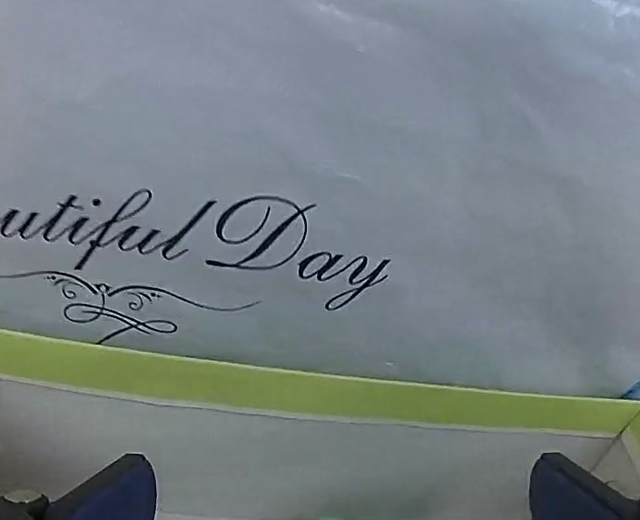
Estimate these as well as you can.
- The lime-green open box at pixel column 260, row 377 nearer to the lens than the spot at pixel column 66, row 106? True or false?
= false
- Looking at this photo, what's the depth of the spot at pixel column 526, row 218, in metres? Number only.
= 0.207
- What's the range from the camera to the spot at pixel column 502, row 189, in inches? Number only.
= 7.9
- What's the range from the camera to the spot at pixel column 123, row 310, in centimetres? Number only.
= 20.9
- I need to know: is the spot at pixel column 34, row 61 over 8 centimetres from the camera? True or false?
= true
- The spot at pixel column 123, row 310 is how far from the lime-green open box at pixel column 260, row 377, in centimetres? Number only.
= 4.9
